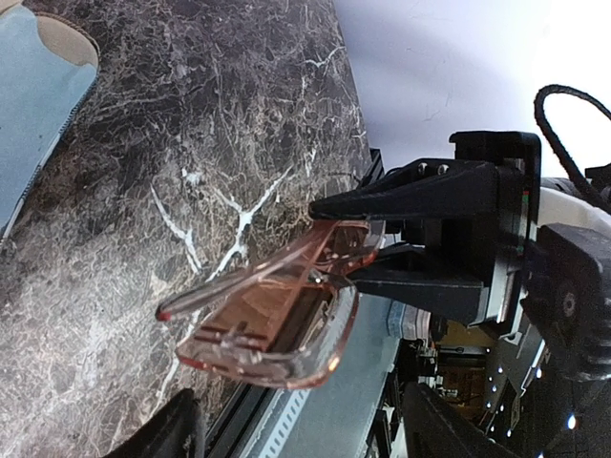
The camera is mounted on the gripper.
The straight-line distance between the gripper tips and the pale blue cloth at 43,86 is 6.8in.
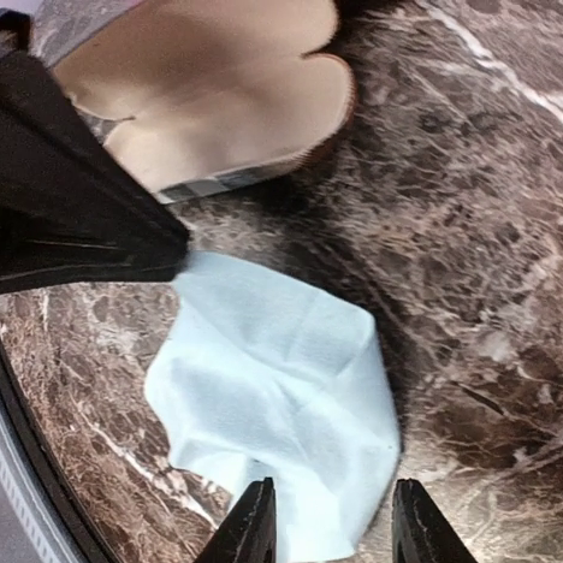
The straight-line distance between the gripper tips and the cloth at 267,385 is 2.8in.
